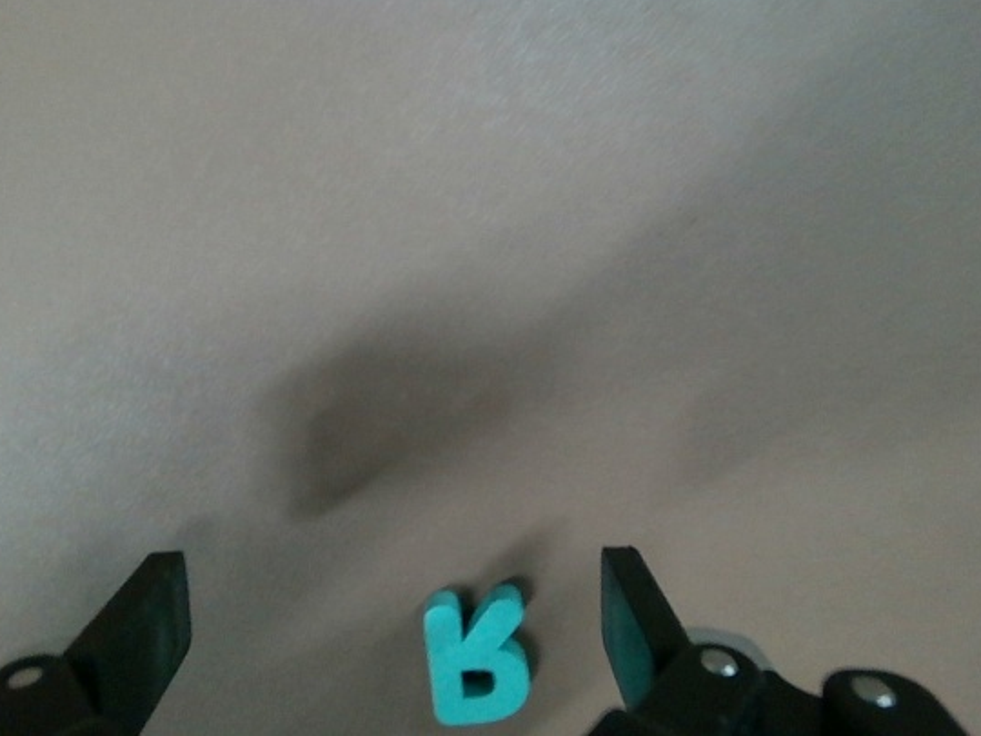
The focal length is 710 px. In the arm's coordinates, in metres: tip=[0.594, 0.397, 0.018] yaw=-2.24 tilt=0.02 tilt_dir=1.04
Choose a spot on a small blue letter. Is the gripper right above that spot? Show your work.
Small blue letter: at (480, 673)
Spot straight below the gripper: (402, 518)
Gap right in the image ≈ 0.020 m
Gap up in the image ≈ -0.045 m
Image right, in the arm's axes = (cos(yaw), sin(yaw)) = (cos(-2.24), sin(-2.24)) = (-0.620, -0.784)
Image up, in the arm's axes = (-sin(yaw), cos(yaw)) = (0.784, -0.620)
Move = gap right × image right + gap up × image up = 0.020 × (-0.620, -0.784) + (-0.045) × (0.784, -0.620) = (-0.048, 0.012) m
Target = tip + move = (0.594, 0.397) + (-0.048, 0.012) = (0.546, 0.409) m
Distance to move = √((-0.048)² + 0.012²) = 0.049 m
Lined up (within 0.02 m)? 0.049 ≥ 0.02, so no
